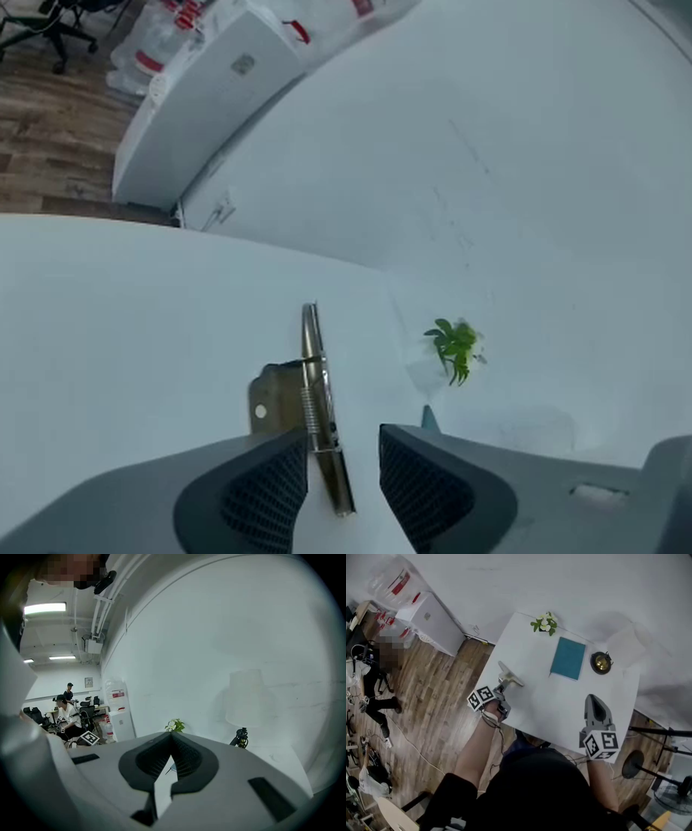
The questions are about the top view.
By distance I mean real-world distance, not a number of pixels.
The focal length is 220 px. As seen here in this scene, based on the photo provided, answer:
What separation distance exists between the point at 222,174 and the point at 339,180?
19.20 inches

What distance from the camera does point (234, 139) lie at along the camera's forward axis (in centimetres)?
73.9

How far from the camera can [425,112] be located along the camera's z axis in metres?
0.483

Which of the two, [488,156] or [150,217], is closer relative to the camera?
[488,156]

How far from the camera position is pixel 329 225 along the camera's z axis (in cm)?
57.2

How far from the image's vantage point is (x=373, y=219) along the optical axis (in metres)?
0.527

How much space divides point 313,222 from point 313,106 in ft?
1.207

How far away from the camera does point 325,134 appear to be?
1.931 feet

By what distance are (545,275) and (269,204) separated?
2.364 ft

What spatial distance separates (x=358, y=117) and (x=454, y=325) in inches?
22.53

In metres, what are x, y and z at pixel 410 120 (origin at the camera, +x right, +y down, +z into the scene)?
(0.153, -0.385, 0.497)

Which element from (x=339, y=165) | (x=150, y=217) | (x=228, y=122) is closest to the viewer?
(x=339, y=165)

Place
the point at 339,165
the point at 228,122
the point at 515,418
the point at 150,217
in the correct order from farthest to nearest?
the point at 150,217 → the point at 228,122 → the point at 339,165 → the point at 515,418

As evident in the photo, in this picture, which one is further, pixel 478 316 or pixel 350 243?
pixel 350 243

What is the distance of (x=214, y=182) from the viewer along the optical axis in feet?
2.542

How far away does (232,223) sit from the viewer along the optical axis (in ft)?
2.362

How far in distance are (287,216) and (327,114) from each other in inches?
12.41

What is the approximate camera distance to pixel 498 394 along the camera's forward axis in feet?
1.310

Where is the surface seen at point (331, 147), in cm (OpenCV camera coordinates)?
(-4.0, -35.0, 57.9)

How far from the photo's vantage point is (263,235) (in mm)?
660

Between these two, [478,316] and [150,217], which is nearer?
[478,316]

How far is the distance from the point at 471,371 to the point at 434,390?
96 mm

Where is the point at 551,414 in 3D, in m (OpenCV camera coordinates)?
(0.467, 0.293, 0.343)
